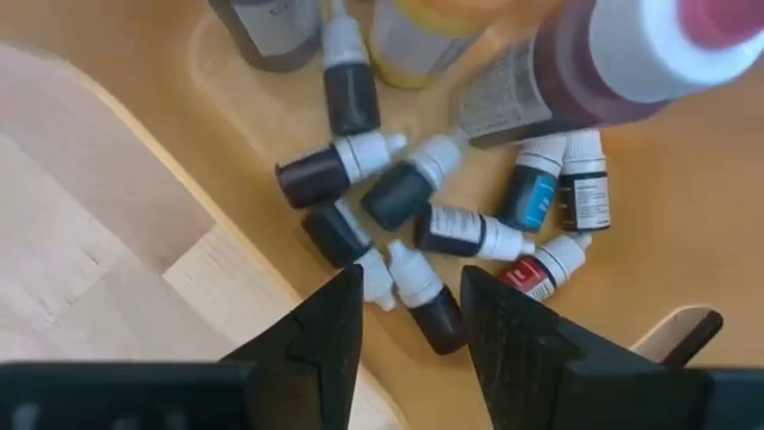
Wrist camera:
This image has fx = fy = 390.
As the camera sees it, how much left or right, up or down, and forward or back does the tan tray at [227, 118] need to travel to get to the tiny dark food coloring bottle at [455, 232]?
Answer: Right by 88 millimetres, then down by 44 millimetres, then back by 7 millimetres
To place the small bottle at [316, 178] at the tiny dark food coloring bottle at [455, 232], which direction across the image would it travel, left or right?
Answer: Right
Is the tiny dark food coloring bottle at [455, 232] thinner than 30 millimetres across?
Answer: Yep
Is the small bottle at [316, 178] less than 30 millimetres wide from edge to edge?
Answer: Yep
